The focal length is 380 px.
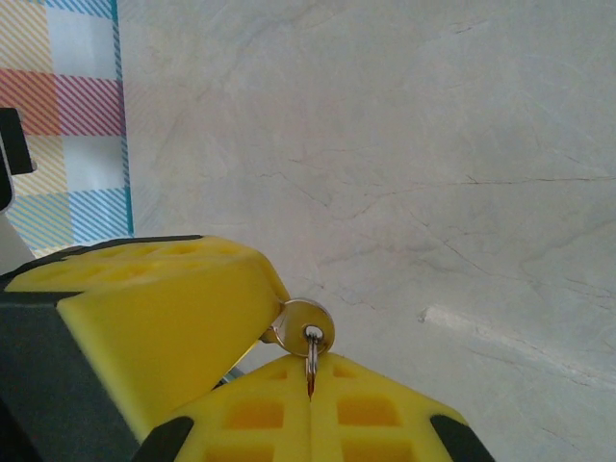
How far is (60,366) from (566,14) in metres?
0.224

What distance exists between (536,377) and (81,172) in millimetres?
654

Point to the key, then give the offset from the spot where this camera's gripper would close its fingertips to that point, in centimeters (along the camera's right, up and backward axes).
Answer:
(306, 330), offset (-0.1, 1.3, 0.7)

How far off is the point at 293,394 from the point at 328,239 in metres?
0.227

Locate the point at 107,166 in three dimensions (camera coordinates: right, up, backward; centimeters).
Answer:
(-32.8, 11.1, -62.9)

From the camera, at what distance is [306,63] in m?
0.282

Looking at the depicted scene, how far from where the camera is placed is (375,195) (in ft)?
0.839

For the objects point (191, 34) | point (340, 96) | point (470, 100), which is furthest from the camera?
point (191, 34)

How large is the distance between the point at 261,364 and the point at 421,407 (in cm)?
35.6

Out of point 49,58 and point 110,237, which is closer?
point 49,58

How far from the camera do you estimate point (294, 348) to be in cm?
8.6

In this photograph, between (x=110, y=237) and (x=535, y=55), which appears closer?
(x=535, y=55)

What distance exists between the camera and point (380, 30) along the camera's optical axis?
0.232m

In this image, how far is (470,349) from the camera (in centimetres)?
22.4

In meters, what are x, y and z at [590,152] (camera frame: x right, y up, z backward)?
(0.128, 0.036, -0.167)

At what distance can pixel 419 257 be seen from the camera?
240mm

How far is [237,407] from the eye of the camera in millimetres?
70

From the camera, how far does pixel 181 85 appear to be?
42.6 centimetres
